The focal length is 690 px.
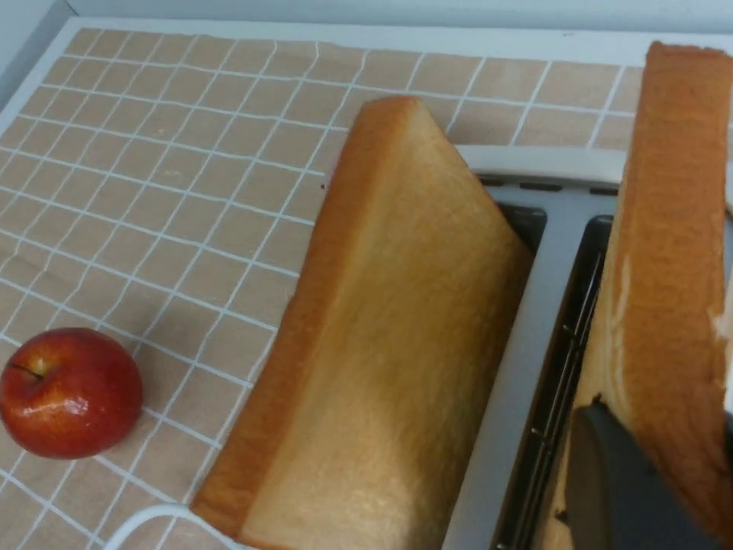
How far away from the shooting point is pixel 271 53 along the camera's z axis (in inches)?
23.50

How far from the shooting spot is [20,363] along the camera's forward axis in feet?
1.33

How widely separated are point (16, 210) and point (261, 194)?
272 millimetres

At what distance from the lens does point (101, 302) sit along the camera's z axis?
0.53m

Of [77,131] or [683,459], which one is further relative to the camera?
[77,131]

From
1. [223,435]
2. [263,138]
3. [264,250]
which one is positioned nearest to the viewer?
[223,435]

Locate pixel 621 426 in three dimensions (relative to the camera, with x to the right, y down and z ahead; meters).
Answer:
(0.037, 0.022, 0.099)

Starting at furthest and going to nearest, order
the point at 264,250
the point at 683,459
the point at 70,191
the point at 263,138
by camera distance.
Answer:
the point at 70,191, the point at 263,138, the point at 264,250, the point at 683,459

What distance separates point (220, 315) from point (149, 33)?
366 millimetres

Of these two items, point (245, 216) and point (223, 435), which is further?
point (245, 216)

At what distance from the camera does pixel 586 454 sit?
97 millimetres

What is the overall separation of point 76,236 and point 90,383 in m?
0.23

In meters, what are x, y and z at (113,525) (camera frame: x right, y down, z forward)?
(-0.155, 0.154, 0.427)

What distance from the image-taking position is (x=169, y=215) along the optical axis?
548 mm

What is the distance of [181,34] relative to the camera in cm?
67.2

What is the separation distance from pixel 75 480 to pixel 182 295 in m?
0.14

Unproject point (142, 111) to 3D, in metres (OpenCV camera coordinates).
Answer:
(-0.203, -0.148, 0.634)

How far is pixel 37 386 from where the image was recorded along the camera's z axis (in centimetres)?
39.3

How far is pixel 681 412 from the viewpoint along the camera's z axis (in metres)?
0.09

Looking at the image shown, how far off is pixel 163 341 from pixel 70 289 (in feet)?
0.40

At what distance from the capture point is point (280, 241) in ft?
1.59

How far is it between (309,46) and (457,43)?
13.6cm

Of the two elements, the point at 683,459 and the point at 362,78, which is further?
the point at 362,78
